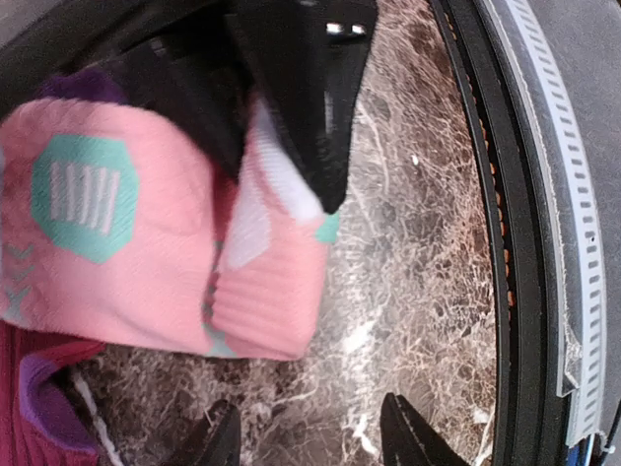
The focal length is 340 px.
Could you estimate how far the point at (590, 248) is from the camera? Write numbers in words. One hundred eighty-eight millimetres
How far away does the point at (336, 161) sit from the point where this was shot? Write numbers in words. One hundred ten millimetres
From this vantage point, how far off is the point at (32, 127)? Write numbers in words. Eighty-eight millimetres
